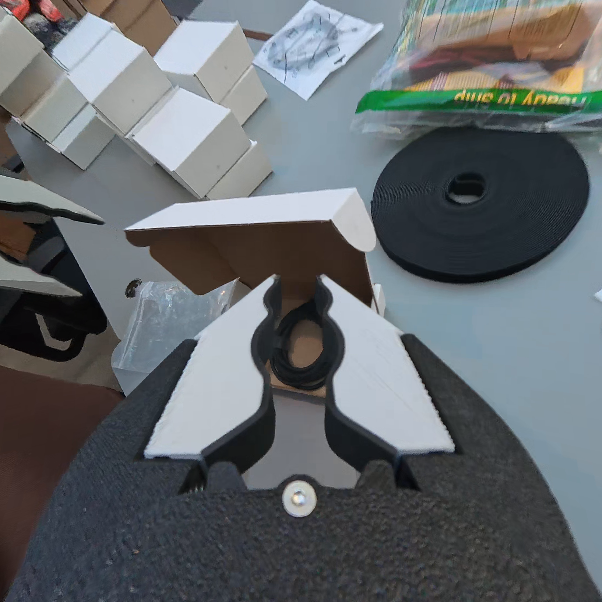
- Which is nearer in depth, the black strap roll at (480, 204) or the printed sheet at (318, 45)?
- The black strap roll
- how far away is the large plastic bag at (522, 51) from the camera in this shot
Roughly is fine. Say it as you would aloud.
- Two hundred eighty-five millimetres
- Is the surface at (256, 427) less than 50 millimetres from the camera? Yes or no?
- No
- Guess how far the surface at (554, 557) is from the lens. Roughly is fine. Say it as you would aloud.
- Forty-seven millimetres
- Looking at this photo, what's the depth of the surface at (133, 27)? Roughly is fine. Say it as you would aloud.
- Seven hundred thirteen millimetres
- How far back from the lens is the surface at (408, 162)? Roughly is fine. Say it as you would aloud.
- Three hundred thirty-nine millimetres
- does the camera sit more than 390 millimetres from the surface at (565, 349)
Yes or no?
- No
